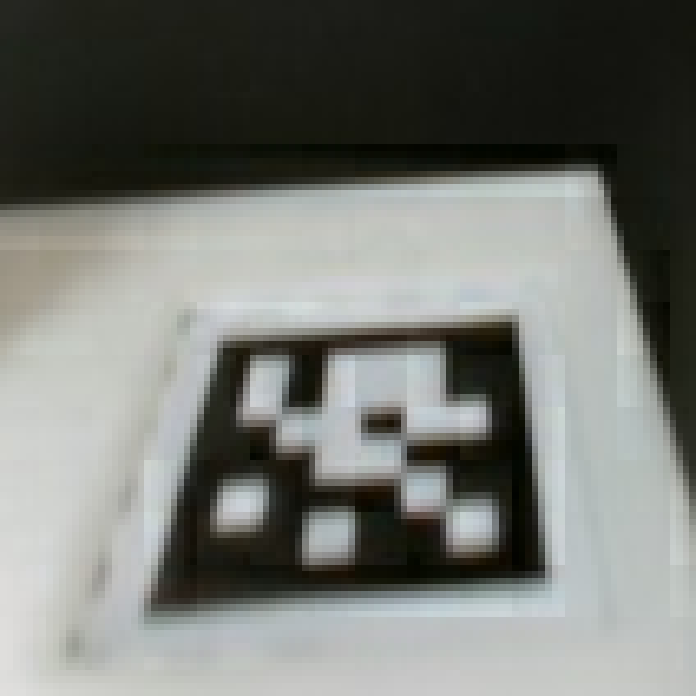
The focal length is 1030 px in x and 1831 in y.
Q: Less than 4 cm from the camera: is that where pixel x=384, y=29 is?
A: No.
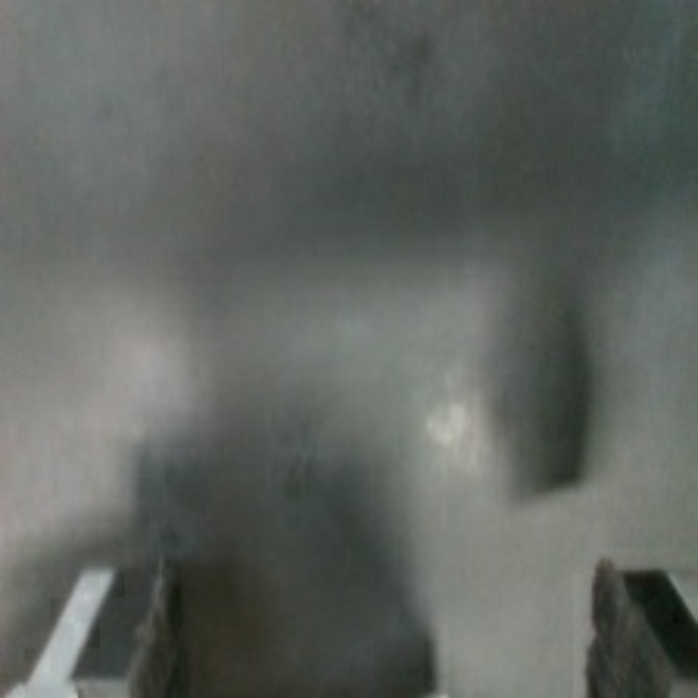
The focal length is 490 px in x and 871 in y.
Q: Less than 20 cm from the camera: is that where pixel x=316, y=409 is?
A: Yes.
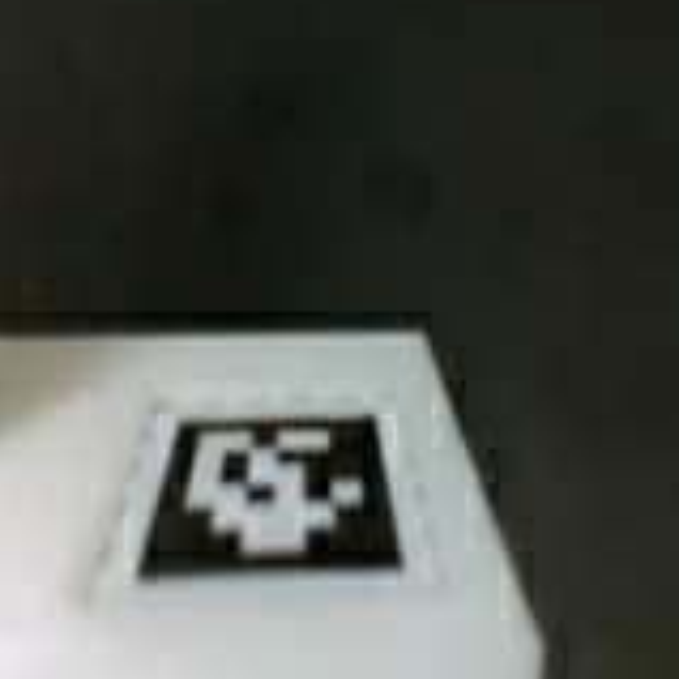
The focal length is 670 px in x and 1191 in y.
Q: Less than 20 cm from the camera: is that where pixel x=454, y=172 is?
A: Yes.
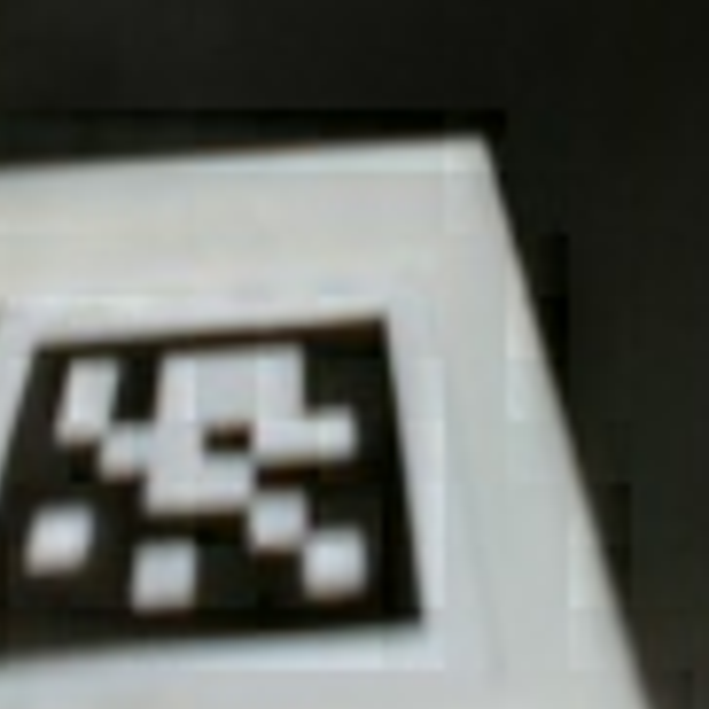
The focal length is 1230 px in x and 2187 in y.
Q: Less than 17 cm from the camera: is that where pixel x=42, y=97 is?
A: Yes.
